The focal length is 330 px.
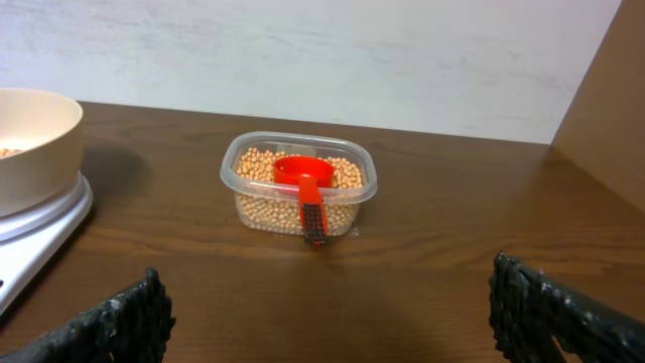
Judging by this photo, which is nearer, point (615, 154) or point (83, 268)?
point (83, 268)

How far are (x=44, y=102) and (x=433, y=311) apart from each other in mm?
442

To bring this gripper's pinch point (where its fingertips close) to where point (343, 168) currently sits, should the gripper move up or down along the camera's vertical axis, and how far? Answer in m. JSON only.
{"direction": "up", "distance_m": 0.048}

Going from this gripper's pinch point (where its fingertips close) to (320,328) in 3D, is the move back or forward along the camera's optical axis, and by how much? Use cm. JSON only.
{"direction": "forward", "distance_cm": 17.2}

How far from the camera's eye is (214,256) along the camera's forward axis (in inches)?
12.48

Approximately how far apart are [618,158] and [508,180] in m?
0.193

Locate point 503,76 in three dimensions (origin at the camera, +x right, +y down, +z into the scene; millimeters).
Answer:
(335, -189, 591)

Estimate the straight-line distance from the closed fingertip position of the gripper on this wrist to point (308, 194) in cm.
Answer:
19.4

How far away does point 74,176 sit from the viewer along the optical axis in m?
0.317

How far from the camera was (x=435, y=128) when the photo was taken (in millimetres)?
641

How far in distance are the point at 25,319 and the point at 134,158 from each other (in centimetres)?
24.3

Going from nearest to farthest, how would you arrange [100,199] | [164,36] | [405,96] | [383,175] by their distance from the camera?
1. [100,199]
2. [383,175]
3. [164,36]
4. [405,96]

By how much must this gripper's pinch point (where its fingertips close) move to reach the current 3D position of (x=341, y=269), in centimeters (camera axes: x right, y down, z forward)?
(2.1, 5.4, 22.8)

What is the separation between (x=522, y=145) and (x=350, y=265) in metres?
0.517

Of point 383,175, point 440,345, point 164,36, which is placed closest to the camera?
point 440,345

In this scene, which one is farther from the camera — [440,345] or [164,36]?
[164,36]

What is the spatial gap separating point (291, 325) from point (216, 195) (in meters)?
0.196

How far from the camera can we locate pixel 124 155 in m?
0.446

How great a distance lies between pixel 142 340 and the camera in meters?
0.088

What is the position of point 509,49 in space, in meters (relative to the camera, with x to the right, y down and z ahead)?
(0.331, -0.227, 0.565)

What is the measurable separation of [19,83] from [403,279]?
2.275 ft

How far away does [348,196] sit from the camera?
1.015 ft

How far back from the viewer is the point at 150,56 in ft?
1.784

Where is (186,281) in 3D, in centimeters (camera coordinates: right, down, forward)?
(-11.8, 9.0, 28.9)

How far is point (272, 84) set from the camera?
22.80 inches

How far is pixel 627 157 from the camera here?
51.8 centimetres
